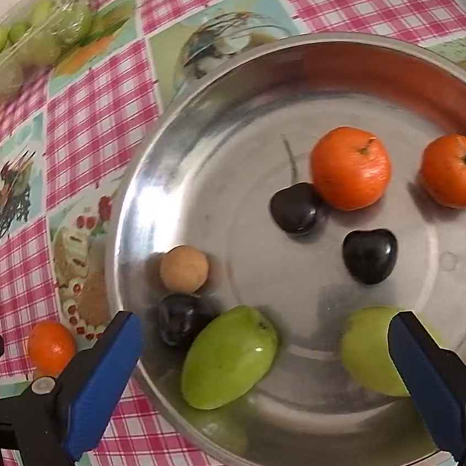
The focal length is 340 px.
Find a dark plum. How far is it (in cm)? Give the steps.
Position in the image: (367, 251)
Endpoints: (342, 256), (397, 256)
Apparent size = 397 − 342 = 55 px
Physical size ≈ 2.6 cm
Depth = focal length × physical size ÷ apparent size = 340 × 2.6 ÷ 55 = 16.1 cm
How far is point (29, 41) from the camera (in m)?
0.253
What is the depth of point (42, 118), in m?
0.280
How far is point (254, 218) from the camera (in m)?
0.194
